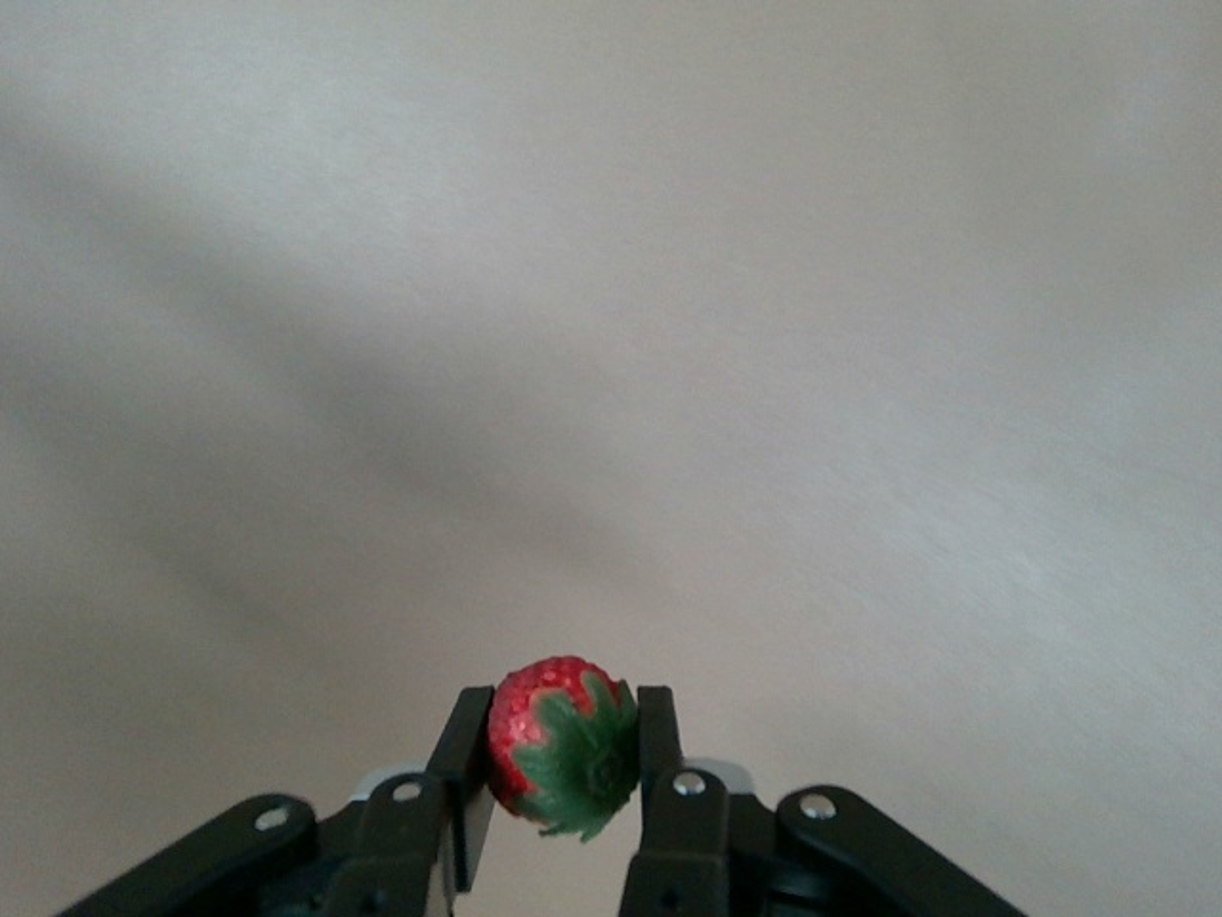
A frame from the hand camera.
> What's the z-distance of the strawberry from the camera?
13.1 centimeters
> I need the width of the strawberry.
2.8 centimeters
